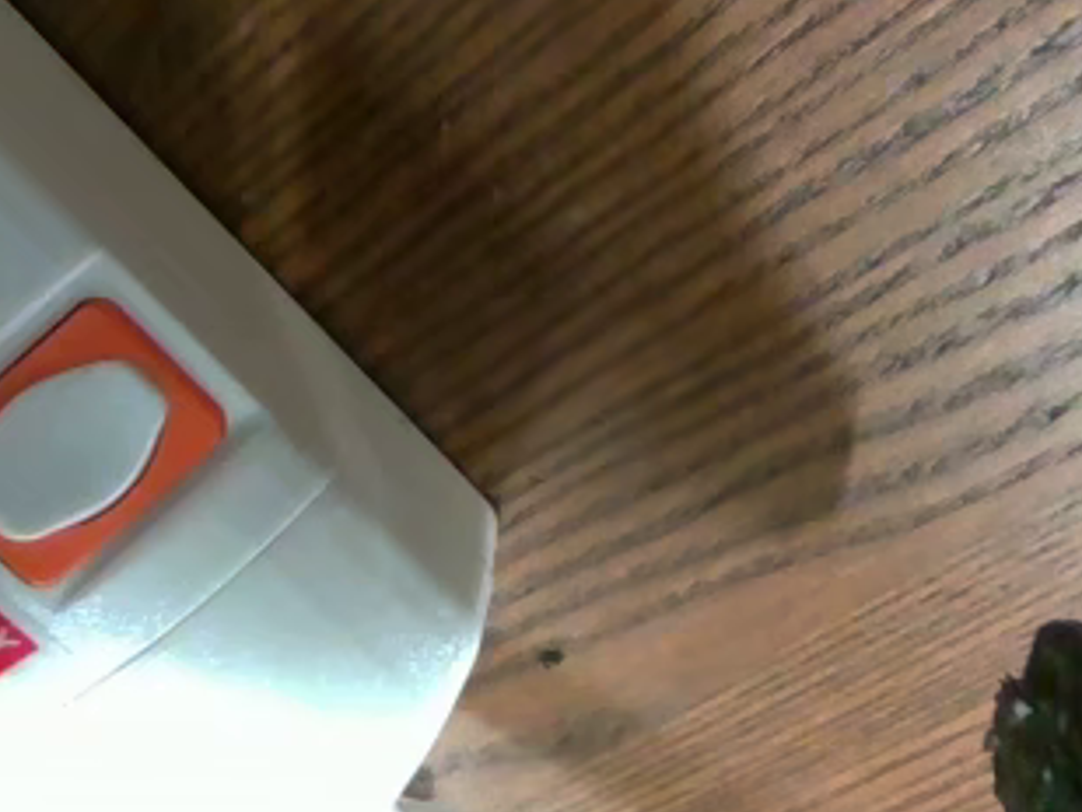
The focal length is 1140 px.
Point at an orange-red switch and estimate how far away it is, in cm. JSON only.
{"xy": [92, 428], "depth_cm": 9.0}
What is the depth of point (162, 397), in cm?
9.0
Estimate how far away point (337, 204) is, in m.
0.106
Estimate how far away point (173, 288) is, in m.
0.092
